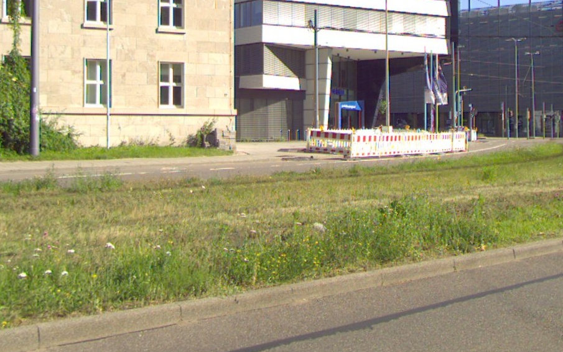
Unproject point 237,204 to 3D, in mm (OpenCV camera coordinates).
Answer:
(-720, 423, 9857)

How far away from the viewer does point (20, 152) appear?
68.3ft

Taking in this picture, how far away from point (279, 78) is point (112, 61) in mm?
28756

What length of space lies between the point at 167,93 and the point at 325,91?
30308 mm

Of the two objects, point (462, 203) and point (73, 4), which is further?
point (73, 4)

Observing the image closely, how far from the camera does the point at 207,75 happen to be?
2795cm

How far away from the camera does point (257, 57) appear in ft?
171

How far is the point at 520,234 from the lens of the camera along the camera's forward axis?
24.9 ft

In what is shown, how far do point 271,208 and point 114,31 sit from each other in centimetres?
1934

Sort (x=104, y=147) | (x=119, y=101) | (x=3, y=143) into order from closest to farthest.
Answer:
1. (x=3, y=143)
2. (x=104, y=147)
3. (x=119, y=101)

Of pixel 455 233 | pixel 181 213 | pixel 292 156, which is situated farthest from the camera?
pixel 292 156

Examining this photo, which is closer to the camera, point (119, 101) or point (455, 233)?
point (455, 233)

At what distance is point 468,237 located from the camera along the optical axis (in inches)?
283

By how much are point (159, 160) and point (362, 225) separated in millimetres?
15627

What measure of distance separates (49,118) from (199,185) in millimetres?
14538

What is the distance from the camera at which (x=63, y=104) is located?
25374 millimetres

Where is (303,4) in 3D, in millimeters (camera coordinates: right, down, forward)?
(1968, -14671, 53432)

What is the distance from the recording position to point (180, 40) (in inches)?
1076

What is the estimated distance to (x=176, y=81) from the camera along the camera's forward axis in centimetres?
3333

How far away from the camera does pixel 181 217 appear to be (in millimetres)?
8295

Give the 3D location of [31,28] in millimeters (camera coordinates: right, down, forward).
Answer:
(-8589, -4834, 20289)

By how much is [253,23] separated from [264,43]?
73.7 inches

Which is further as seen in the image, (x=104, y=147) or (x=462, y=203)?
(x=104, y=147)
